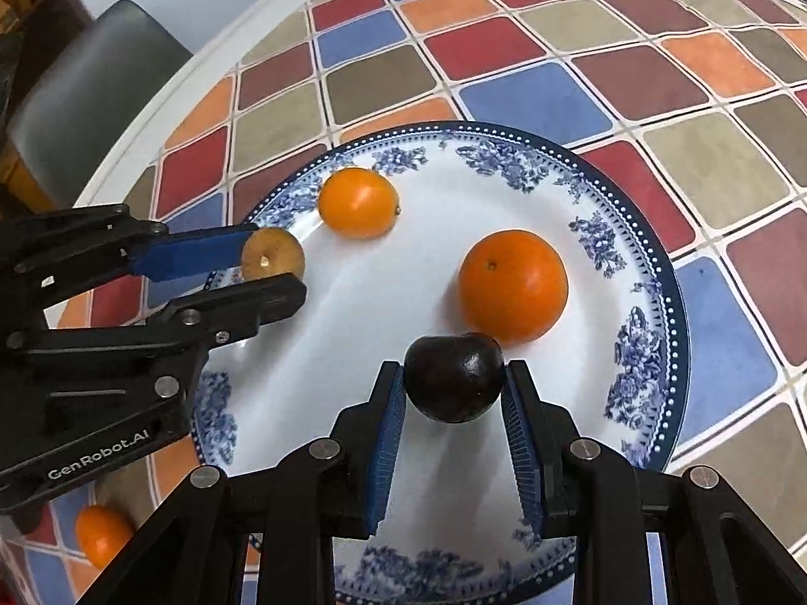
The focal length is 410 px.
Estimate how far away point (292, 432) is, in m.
0.15
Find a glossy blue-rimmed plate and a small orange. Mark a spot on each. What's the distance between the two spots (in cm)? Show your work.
Glossy blue-rimmed plate: pixel (452, 548), depth ≈ 11.8 cm
Small orange: pixel (511, 278), depth ≈ 13.3 cm
Offset in the image plane ≈ 9.7 cm
Depth offset = 13.3 − 11.8 = 1.5 cm
Total distance = √(offset in the image plane² + depth offset²) = √(9.7² + 1.5²) = 9.8 cm
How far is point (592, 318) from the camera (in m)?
0.15
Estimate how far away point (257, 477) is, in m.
0.07
